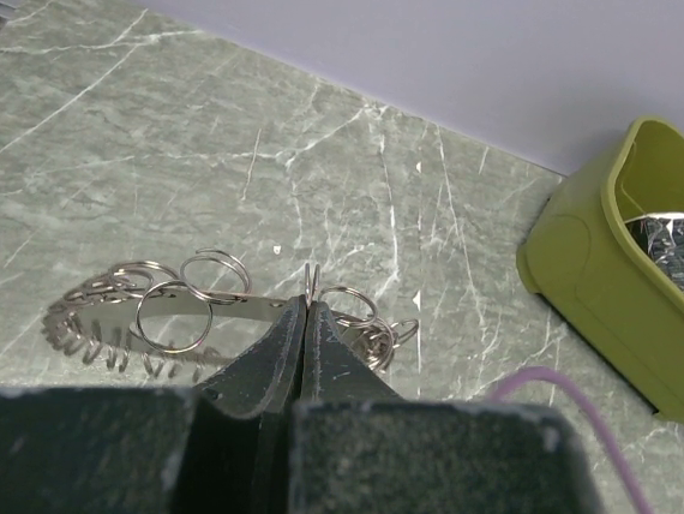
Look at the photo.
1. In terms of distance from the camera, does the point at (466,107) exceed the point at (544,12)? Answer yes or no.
Yes
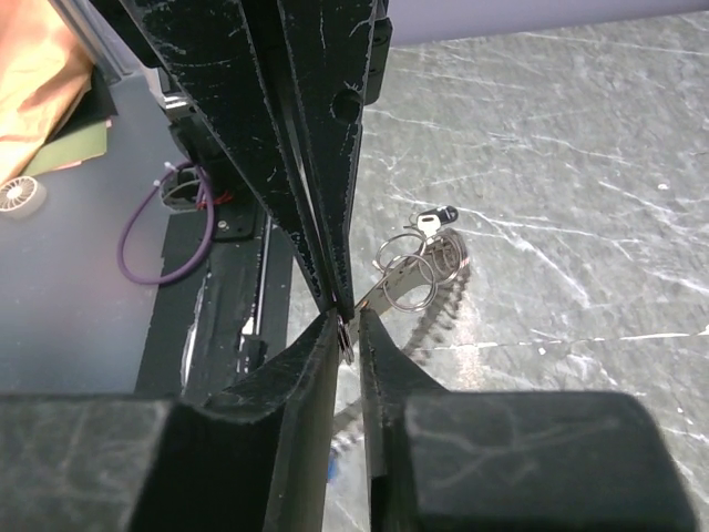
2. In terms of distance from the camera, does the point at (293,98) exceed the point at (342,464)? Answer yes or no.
No
